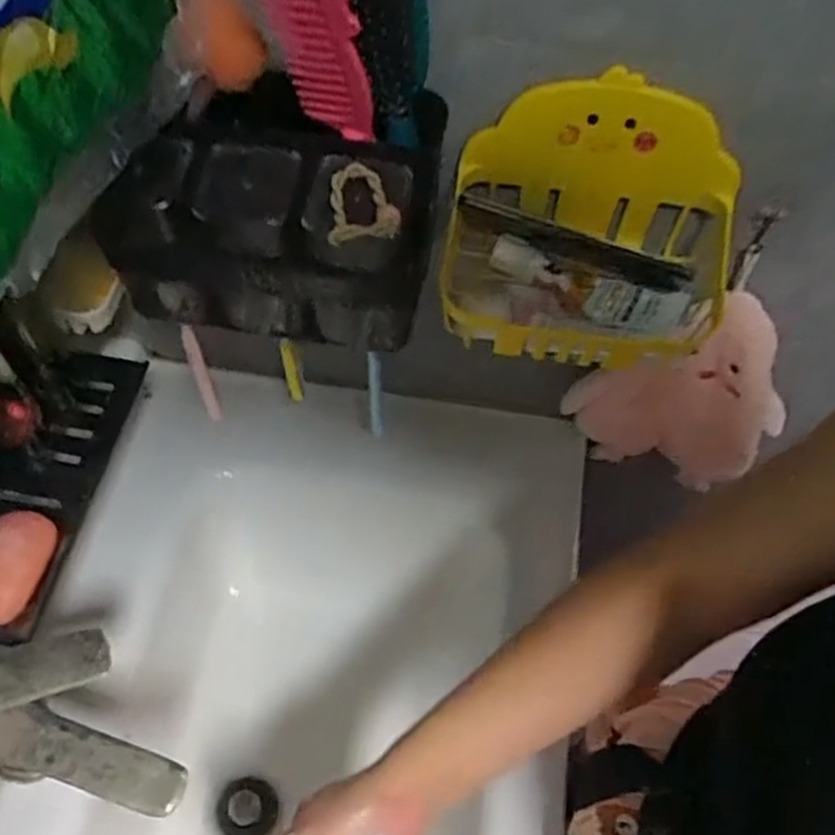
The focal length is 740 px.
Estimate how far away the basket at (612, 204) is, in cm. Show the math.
Edge pixels: (448, 220), (735, 220)
True size: about 19.7 cm
Size in pixels = 735 - 448 = 287 px
Depth = focal length * true size / size in pixels = 740 * 19.7 / 287 = 50.8 cm
